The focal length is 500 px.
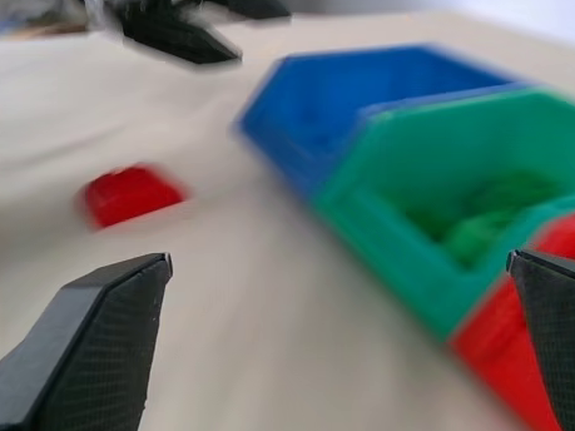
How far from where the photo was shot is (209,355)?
23.6 cm

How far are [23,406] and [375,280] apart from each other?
0.776 feet

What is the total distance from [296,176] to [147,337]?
0.746 ft

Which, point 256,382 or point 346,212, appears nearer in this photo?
point 256,382

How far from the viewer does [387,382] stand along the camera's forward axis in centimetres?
21.8

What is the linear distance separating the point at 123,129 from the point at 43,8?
0.434ft

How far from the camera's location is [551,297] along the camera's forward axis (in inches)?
3.32

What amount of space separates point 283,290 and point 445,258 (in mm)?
93

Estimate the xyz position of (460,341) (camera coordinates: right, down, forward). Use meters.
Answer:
(0.075, 0.055, 0.207)

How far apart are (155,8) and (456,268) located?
24.0 centimetres

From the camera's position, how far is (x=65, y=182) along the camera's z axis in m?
0.38

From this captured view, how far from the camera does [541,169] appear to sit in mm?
326

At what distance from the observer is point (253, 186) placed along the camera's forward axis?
1.236 ft

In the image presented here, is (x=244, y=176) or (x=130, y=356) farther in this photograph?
(x=244, y=176)

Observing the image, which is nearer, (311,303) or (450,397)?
(450,397)

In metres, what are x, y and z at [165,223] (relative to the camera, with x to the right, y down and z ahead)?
(-0.080, 0.006, 0.334)

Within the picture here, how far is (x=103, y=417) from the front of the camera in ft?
0.23

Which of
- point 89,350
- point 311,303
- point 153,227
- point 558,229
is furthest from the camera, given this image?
point 153,227

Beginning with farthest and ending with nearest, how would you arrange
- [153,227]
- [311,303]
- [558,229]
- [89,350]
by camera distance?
[153,227]
[311,303]
[558,229]
[89,350]

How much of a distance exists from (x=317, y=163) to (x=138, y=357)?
0.744ft

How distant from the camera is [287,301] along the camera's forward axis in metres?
0.27

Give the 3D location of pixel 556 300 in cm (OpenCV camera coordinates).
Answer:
(4.7, 1.5, 8.2)

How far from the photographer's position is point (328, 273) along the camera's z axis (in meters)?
0.28
